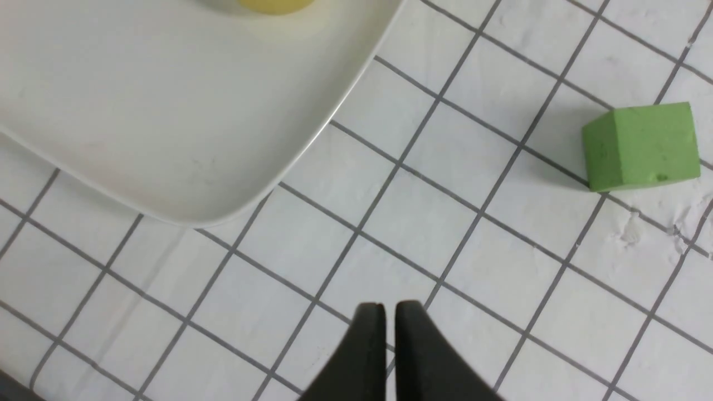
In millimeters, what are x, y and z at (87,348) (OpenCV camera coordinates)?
(-138, 69, 251)

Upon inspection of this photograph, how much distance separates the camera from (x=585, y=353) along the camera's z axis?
24.8cm

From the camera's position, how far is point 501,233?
25.4 centimetres

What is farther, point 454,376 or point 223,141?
point 223,141

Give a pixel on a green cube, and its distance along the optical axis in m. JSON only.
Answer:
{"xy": [640, 146], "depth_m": 0.223}

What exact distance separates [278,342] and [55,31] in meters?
0.19

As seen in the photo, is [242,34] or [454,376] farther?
[242,34]

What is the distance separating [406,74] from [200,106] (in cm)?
10.5

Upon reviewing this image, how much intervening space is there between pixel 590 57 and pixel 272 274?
0.650ft

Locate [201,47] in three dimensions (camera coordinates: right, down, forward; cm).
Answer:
(-8.3, -8.1, 25.4)

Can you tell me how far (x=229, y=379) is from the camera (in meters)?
0.25

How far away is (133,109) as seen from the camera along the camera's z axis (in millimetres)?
252

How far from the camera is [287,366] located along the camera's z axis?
248 millimetres

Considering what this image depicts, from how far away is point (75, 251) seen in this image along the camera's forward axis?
256mm

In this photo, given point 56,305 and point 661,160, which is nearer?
point 661,160

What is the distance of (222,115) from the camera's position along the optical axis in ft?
0.82

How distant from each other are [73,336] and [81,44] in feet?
0.48

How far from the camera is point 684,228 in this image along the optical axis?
0.25 meters
